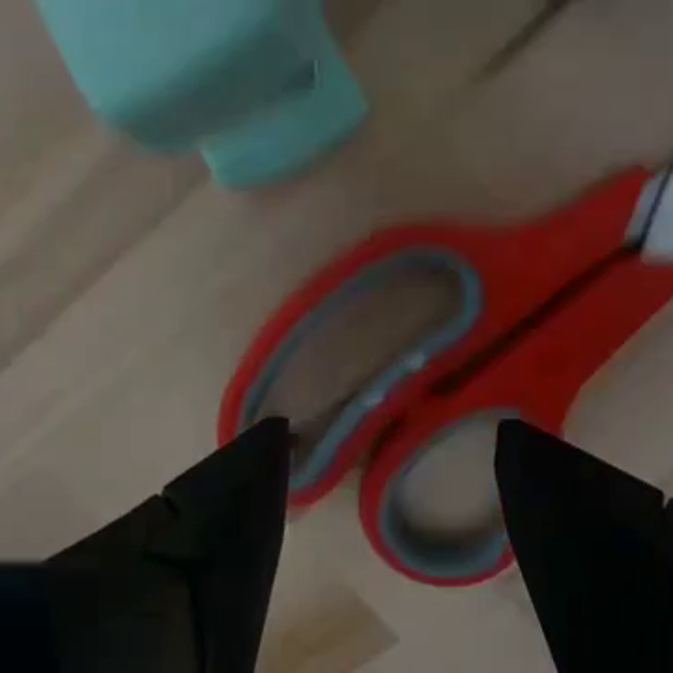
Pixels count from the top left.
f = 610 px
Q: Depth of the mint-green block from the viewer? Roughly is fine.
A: 76 millimeters
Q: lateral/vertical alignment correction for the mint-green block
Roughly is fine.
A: 27 millimeters left and 61 millimeters up
